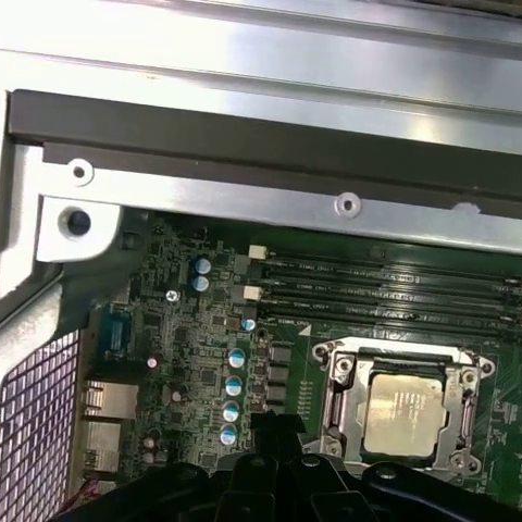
What would you say the width of the cpu is (cm)? No need to be exact.
Answer: About 4 cm
Please report the distance between the lens and the cpu. (in cm) No need to be exact.
Answer: About 23 cm
